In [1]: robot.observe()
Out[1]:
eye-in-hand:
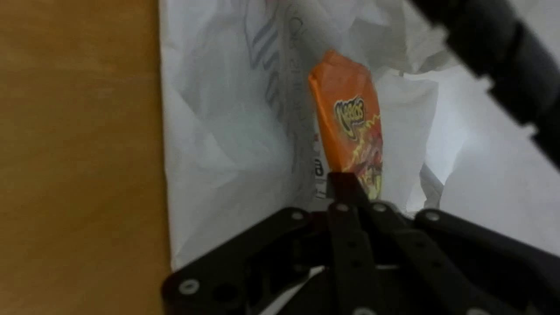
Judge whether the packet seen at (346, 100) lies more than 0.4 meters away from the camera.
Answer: No
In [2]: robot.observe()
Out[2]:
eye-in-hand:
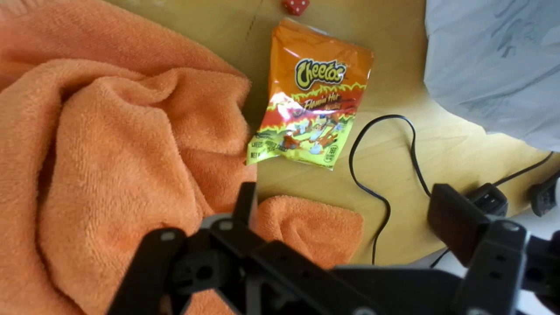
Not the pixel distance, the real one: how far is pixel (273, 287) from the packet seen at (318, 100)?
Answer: approx 0.190 meters
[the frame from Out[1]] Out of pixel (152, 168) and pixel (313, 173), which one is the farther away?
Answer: Pixel (313, 173) is farther.
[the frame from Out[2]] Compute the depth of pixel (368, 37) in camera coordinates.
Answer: It's roughly 0.310 meters from the lens.
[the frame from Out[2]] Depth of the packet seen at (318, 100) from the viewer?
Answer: 0.256 meters or so.
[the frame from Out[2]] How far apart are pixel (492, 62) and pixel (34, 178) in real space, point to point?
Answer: Straight line: 0.421 meters.
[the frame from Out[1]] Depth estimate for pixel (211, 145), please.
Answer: Depth: 0.143 meters.
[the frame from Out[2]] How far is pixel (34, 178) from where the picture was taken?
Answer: I'd estimate 0.187 meters.
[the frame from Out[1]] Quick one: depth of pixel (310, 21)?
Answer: Its depth is about 0.197 meters.
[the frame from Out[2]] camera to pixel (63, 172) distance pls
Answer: Looks like 0.185 meters.
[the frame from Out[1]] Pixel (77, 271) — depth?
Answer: Maybe 0.107 meters.
